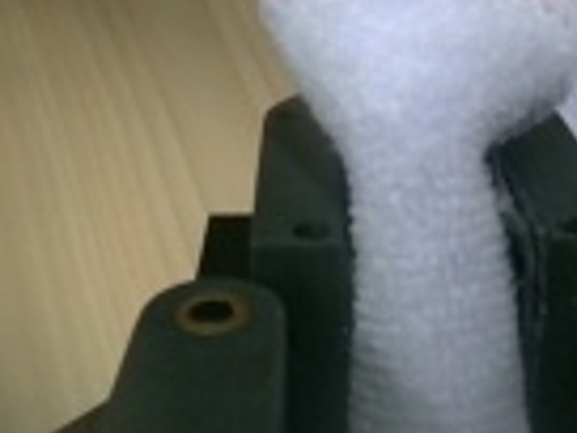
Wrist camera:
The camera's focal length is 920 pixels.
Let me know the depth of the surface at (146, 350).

6.9 centimetres

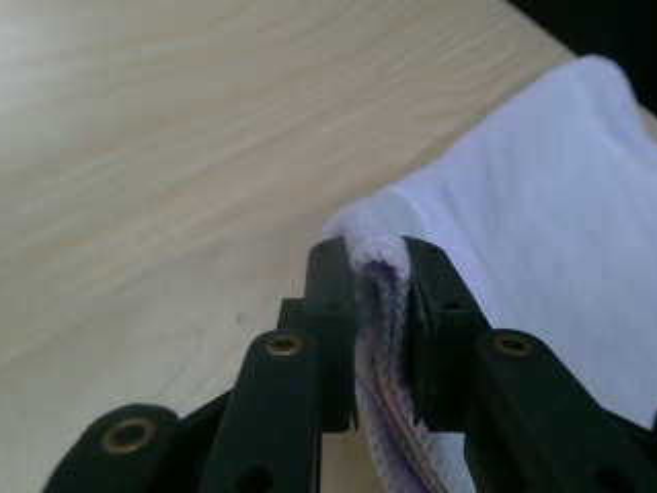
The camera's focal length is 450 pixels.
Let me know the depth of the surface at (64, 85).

18.1 centimetres

